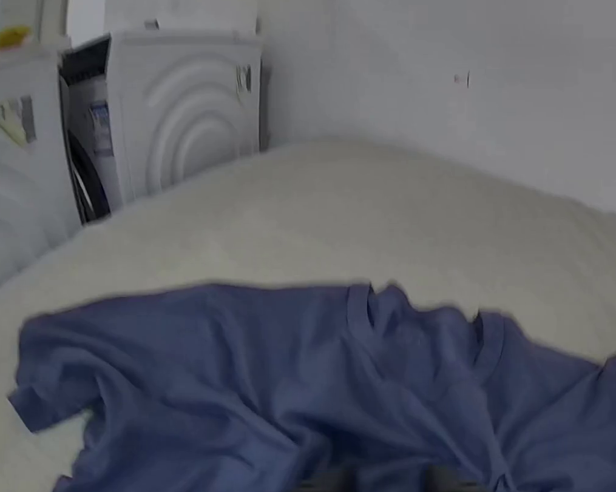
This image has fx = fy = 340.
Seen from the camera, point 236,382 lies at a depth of 18.8 centimeters.
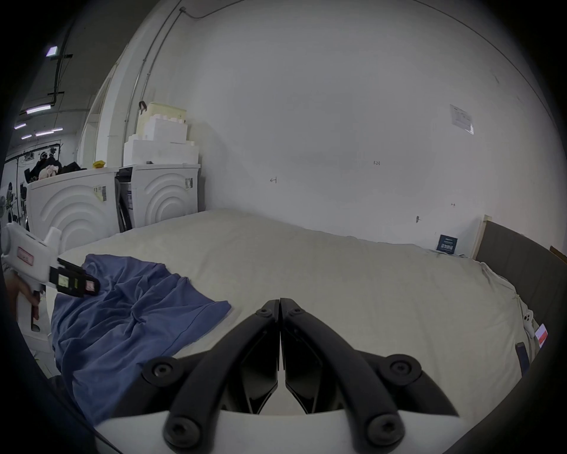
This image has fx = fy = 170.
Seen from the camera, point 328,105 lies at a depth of 85.0 centimeters.
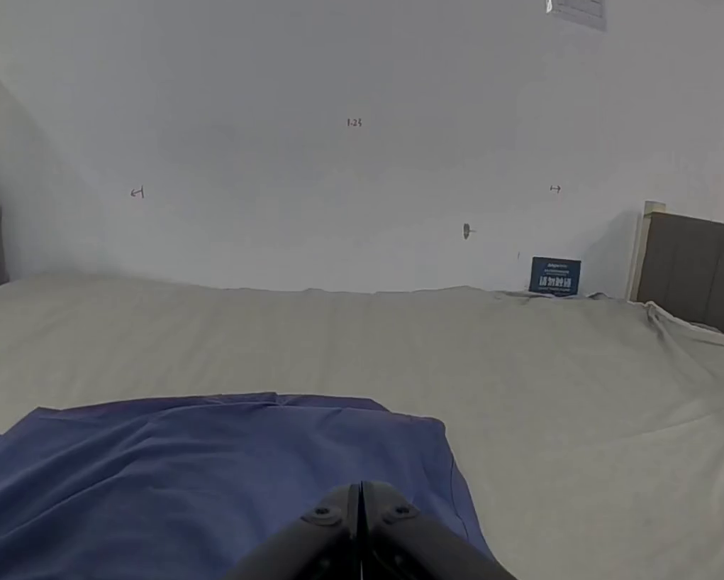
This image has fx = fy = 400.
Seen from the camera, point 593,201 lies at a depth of 111.6 centimeters.
